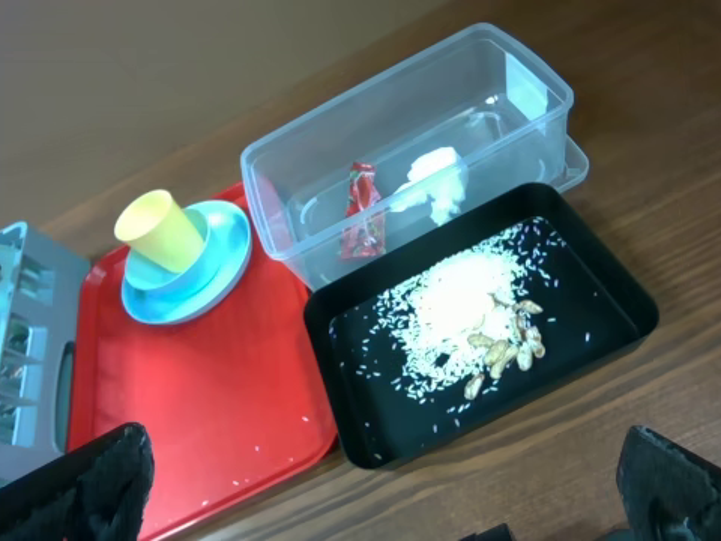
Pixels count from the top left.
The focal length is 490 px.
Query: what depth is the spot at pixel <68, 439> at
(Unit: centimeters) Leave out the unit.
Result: 52.9
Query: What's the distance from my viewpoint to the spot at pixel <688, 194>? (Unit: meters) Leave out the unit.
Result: 0.433
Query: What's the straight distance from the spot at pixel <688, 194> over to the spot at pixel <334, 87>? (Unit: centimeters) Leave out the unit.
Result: 50.4
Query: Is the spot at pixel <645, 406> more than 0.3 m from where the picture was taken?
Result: yep
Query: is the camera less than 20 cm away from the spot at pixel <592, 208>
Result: nope
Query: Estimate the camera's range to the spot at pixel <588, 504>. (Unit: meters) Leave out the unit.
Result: 0.336
